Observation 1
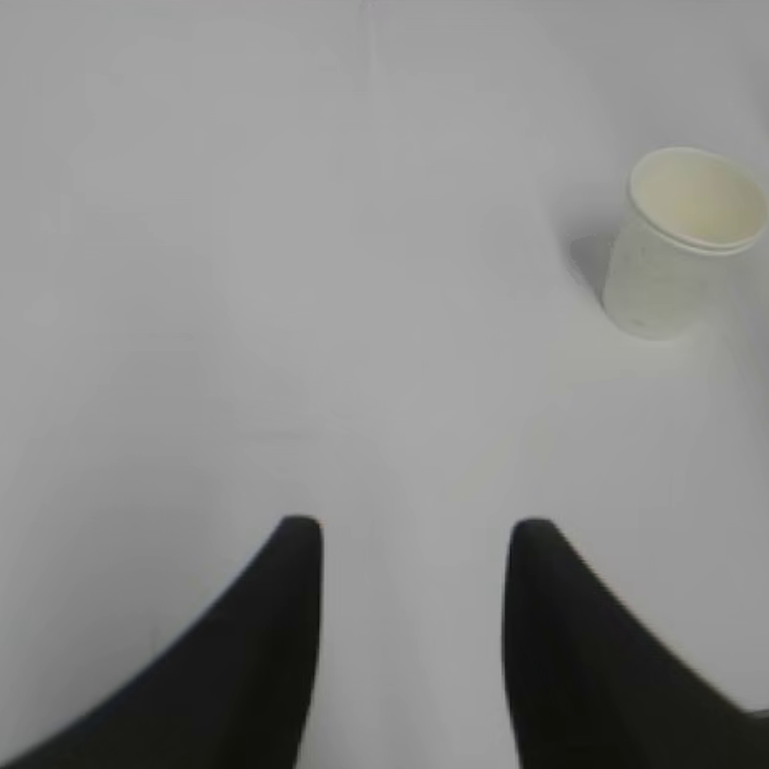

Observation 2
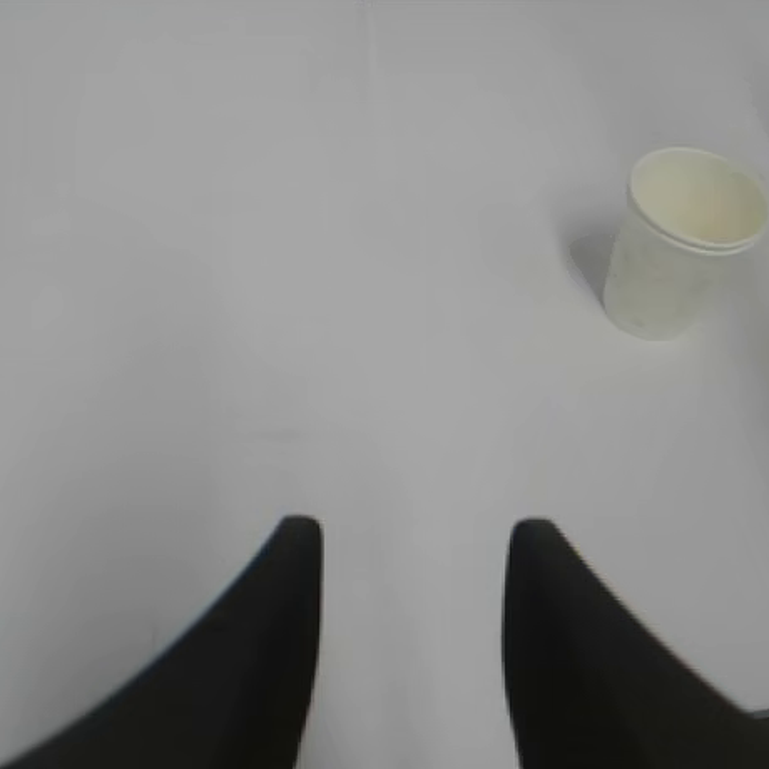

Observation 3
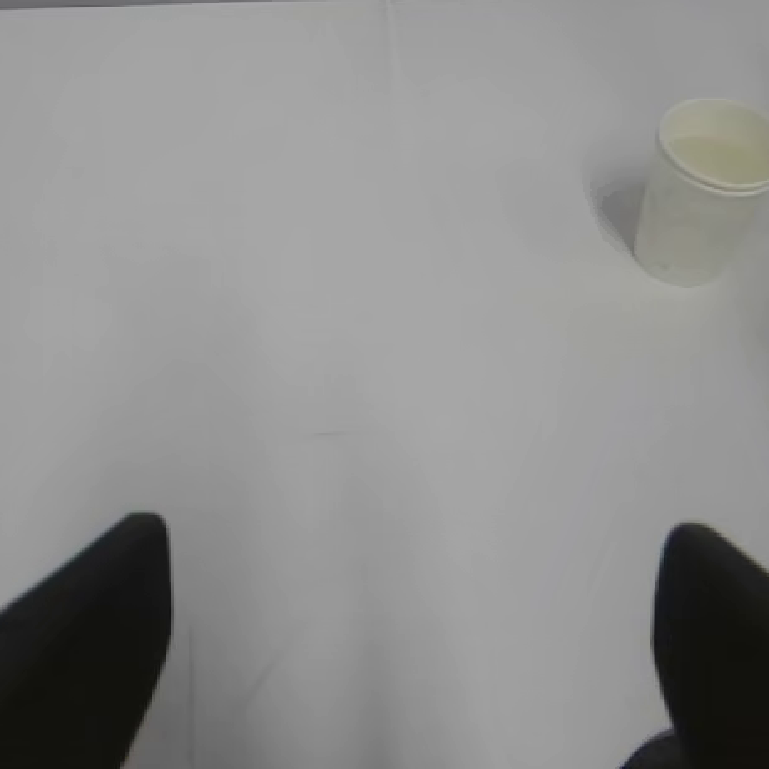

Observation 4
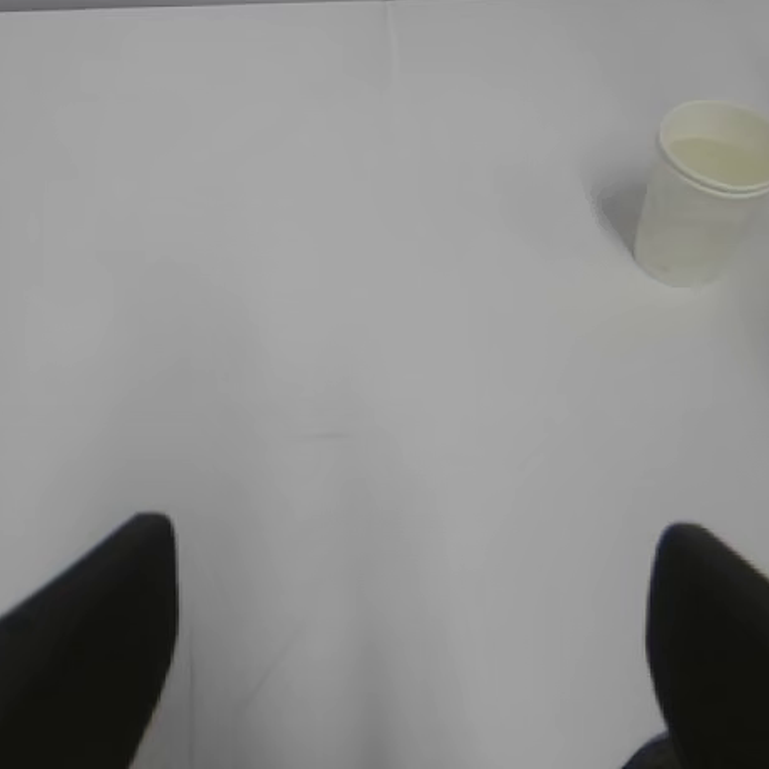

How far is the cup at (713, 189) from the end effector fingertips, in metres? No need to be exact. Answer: 0.36
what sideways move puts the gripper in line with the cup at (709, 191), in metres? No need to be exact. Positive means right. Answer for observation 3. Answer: 0.15
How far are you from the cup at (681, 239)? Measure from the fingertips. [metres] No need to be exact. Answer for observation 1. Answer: 0.30
